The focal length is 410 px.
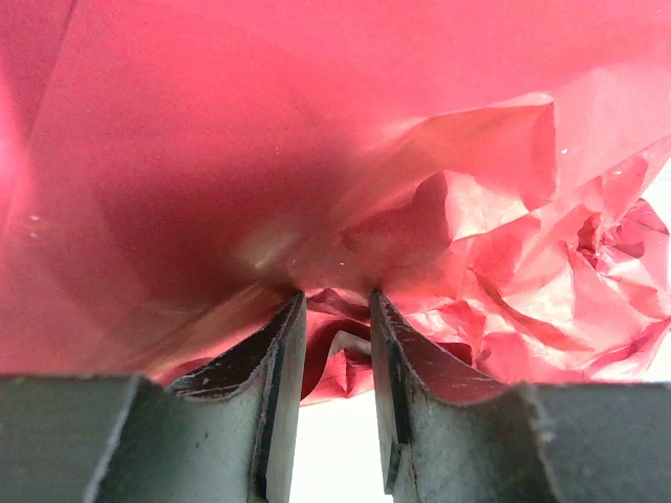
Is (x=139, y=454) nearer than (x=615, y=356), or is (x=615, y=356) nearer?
(x=139, y=454)

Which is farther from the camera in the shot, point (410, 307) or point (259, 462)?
point (410, 307)

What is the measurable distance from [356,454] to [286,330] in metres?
0.131

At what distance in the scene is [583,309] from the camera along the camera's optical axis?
0.171m

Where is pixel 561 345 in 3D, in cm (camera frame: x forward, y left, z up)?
(17.8, -9.6, -4.0)

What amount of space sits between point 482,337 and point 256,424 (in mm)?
126

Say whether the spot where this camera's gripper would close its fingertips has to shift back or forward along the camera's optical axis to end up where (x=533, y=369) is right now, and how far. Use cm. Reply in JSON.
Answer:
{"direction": "forward", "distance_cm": 2.9}

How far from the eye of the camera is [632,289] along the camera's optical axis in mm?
179

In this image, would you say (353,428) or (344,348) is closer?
(344,348)

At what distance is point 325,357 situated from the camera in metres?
0.157

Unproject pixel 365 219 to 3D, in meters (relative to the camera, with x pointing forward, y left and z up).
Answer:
(0.131, -0.008, 0.011)

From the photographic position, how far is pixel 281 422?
9.4cm

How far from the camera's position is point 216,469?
0.182 feet

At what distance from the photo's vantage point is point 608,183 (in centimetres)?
15.6

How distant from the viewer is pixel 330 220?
125 mm

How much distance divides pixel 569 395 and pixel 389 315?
0.089 metres

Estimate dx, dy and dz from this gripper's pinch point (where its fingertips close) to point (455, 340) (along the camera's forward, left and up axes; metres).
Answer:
(0.020, -0.049, -0.017)

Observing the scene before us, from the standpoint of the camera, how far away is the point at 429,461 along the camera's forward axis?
0.199 ft

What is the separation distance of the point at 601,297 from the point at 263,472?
0.524 feet

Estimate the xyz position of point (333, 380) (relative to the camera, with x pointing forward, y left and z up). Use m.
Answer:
(0.163, 0.003, -0.051)

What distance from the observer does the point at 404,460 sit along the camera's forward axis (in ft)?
0.255

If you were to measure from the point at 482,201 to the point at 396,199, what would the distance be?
1.15 inches

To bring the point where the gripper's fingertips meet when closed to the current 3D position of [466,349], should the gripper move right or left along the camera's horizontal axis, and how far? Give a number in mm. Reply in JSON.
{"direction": "right", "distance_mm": 52}

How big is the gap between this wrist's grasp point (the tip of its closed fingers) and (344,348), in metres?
0.021

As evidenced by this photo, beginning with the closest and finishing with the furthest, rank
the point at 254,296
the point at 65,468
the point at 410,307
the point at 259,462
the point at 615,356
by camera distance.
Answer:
the point at 65,468 → the point at 259,462 → the point at 254,296 → the point at 410,307 → the point at 615,356

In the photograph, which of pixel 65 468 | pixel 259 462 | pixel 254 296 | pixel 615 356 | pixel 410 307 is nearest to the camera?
pixel 65 468

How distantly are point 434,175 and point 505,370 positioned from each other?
98 mm
